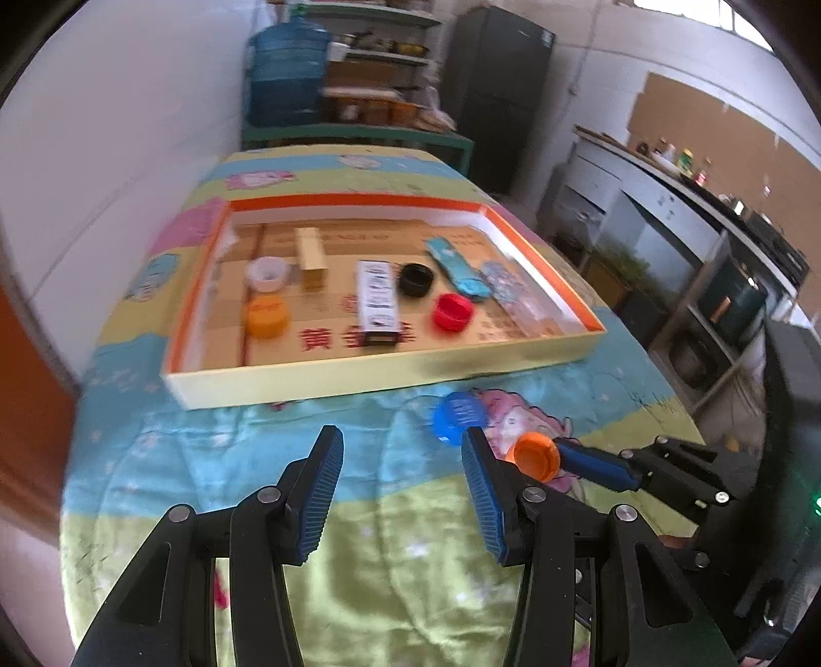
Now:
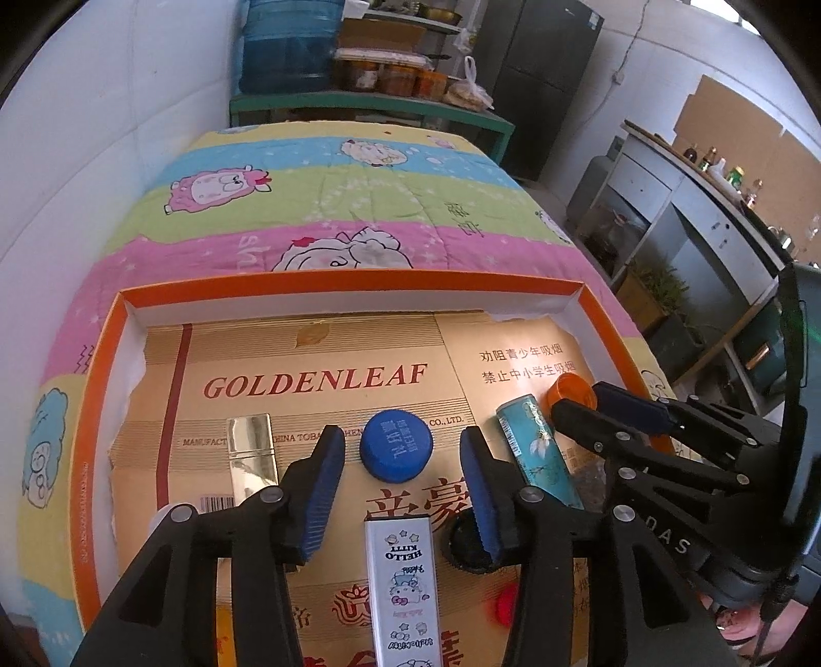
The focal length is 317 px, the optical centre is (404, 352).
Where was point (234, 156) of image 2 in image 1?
[263, 165]
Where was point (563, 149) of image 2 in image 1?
[531, 162]
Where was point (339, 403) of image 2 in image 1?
[346, 243]
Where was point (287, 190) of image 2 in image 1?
[305, 180]
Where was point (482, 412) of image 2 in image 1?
[420, 250]
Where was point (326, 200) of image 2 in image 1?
[331, 184]
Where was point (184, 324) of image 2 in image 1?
[261, 223]
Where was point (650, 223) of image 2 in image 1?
[606, 212]
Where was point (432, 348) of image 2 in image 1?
[393, 231]
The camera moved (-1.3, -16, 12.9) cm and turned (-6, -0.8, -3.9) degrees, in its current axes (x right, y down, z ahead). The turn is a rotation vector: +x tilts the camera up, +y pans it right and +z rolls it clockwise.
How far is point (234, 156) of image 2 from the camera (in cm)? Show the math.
Same point in image 1: (263, 165)
Lens distortion: too large to triangulate
Estimated depth ≈ 30.0 cm
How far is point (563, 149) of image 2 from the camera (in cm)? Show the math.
Same point in image 1: (531, 162)
Lens distortion: too large to triangulate
Estimated depth ≈ 165.3 cm
